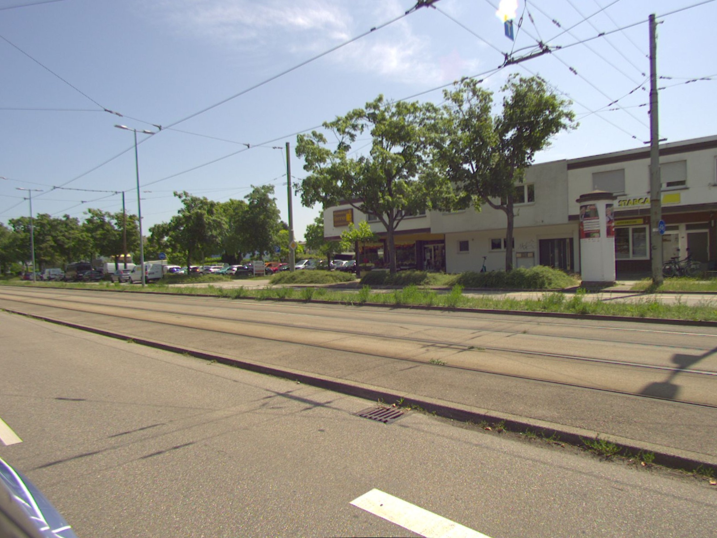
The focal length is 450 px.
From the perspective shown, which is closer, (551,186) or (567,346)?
(567,346)

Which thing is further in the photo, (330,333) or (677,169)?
(677,169)

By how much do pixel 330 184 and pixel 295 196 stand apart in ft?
11.9

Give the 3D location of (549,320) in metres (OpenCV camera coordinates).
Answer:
(4.32, 1.14, 9.90)

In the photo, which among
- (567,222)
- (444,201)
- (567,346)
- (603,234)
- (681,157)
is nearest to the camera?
(567,346)

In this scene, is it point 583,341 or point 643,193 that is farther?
point 643,193

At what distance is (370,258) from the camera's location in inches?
1648

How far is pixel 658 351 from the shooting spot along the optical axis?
636 cm

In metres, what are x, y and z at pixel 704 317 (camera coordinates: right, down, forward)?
(6.77, 0.93, 8.44)

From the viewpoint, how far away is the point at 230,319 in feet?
42.3

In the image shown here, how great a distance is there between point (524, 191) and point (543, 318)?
65.9 ft

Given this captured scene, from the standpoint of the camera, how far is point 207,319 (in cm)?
1324

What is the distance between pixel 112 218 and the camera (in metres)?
59.9

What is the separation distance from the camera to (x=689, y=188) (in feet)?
73.0

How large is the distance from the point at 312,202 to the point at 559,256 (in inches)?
659

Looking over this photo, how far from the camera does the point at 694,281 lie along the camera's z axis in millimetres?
17705

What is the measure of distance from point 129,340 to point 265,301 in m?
8.20

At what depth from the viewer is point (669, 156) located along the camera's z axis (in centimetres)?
2282

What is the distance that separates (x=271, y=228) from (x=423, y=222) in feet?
64.6

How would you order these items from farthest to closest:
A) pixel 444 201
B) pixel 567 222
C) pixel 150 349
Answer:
1. pixel 444 201
2. pixel 567 222
3. pixel 150 349

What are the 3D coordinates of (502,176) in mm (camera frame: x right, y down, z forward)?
(7007, -4347, 21409)

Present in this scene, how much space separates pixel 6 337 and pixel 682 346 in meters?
14.4

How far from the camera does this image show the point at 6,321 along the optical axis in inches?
607
